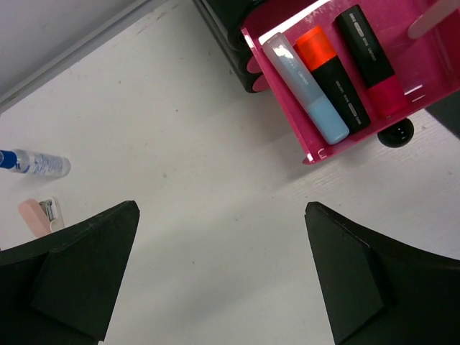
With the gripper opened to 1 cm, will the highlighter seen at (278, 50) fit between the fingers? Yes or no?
no
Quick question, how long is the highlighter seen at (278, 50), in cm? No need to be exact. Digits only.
11
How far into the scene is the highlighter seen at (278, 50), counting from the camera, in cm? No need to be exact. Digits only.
25
